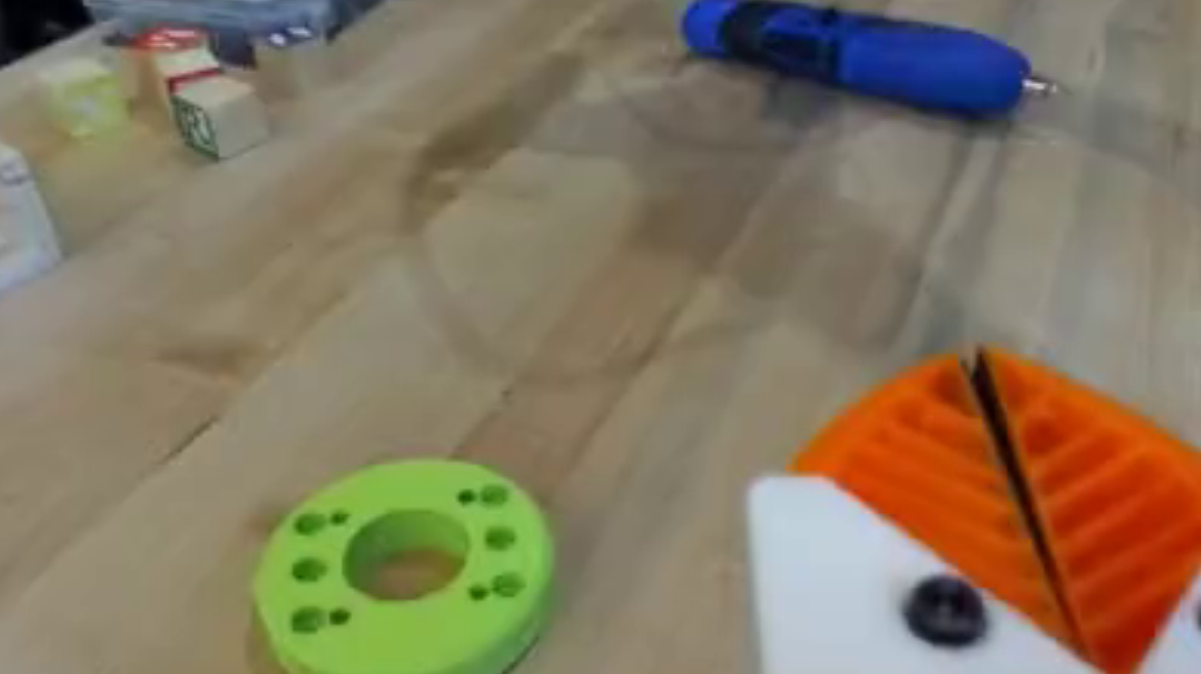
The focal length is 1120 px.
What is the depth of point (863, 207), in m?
0.55
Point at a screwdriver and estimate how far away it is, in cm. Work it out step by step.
Pixel: (928, 66)
Edge pixels: (685, 17), (1054, 90)
Apparent span = √((1054 - 685)² + (90 - 17)²) = 376 px
True span ≈ 22.4 cm
Depth = focal length · true span / apparent span = 1120 · 22.4 / 376 = 66.7 cm
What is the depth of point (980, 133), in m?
0.62
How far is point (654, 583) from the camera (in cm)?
36.2
